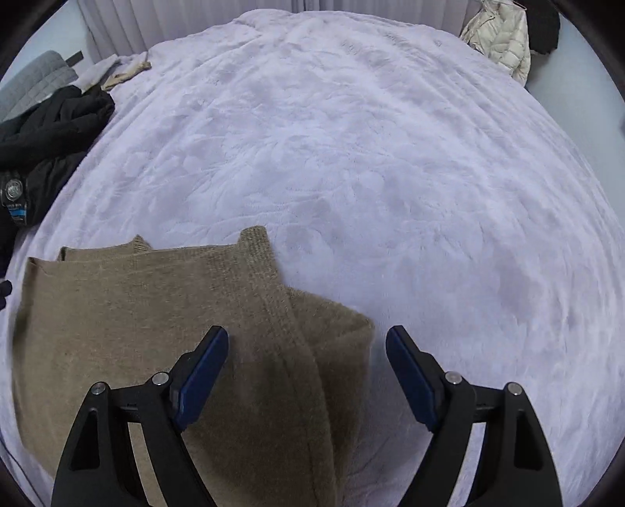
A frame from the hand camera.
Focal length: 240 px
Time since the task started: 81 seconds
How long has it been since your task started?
It has been 81 seconds since the task started.

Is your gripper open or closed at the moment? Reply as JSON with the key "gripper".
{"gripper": "open"}

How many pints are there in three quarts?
Six pints

What's the z-distance of the sweater seen at (136,312) from the camera? A rough figure will do. Tell me briefly.
Approximately 148 millimeters.

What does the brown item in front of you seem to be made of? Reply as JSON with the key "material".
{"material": "knitted fabric"}

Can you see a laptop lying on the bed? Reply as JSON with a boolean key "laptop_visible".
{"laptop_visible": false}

what depth is the point at (309,62) at
A rough figure will do. Tell me briefly.
299 millimeters from the camera.

